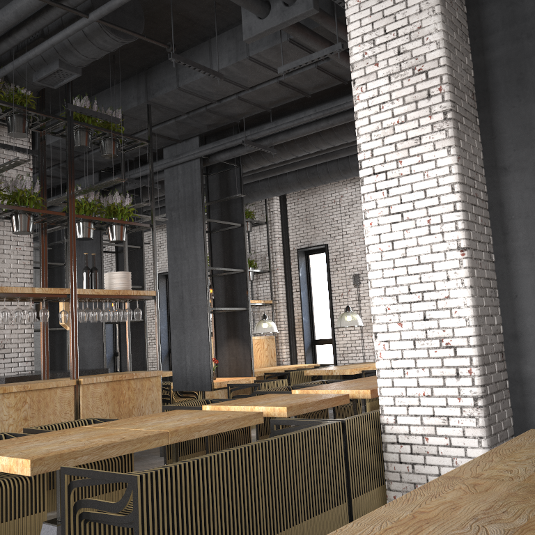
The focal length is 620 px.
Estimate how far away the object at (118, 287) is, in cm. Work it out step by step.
Edge pixels: (104, 287), (131, 287)
True size: about 33.8 cm
Size in pixels = 131 - 104 = 27 px
Depth = focal length * true size / size in pixels = 620 * 33.8 / 27 = 776.1 cm
